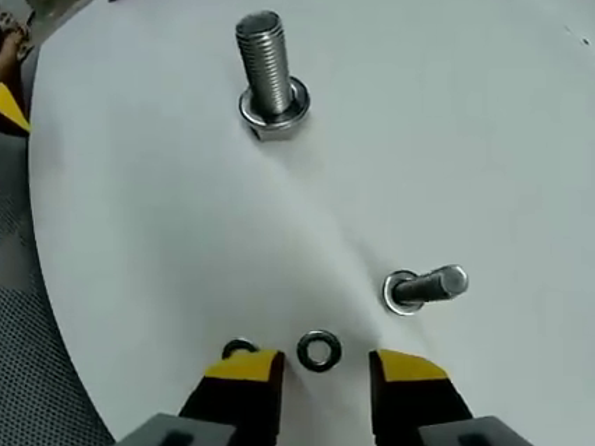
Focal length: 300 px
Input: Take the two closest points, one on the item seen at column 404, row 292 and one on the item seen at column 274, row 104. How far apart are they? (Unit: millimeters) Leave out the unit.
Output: 84
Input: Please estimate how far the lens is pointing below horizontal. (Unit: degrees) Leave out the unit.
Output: 73
